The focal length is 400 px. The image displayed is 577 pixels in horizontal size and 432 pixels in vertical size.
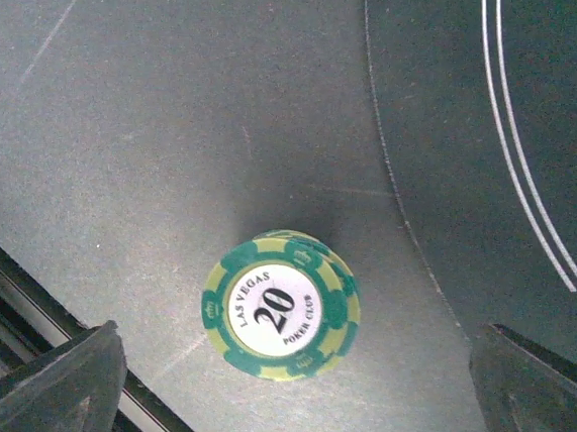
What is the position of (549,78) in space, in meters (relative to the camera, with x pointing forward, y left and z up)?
(0.152, -0.102, 0.054)

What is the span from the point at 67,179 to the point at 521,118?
0.19 meters

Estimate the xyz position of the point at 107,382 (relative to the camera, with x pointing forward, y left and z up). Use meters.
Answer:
(0.088, 0.041, -0.037)

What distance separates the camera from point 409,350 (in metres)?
0.17

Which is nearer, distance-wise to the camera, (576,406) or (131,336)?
(576,406)

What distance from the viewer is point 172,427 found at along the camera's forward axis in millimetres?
173

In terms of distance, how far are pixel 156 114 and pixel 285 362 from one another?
0.357 ft

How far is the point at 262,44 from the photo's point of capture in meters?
0.16

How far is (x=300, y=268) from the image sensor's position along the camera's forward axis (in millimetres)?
113

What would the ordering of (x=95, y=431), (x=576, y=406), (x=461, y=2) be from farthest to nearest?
(x=461, y=2), (x=95, y=431), (x=576, y=406)

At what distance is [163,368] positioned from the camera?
0.17 m

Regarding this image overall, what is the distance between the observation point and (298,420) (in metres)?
0.17

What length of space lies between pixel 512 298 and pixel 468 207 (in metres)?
0.04

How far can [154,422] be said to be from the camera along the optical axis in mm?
174

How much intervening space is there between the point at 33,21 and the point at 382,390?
0.21 meters

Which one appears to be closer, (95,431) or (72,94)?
(95,431)

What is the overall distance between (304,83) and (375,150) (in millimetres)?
39

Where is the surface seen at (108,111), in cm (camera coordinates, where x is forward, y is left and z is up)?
(16.0, 7.4, 4.3)

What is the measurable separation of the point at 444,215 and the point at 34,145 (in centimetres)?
17.1

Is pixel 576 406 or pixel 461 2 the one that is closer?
pixel 576 406

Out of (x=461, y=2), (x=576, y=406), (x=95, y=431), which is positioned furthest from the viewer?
(x=461, y=2)

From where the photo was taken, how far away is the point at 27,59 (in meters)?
0.16

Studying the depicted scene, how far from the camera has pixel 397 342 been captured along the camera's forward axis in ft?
0.54
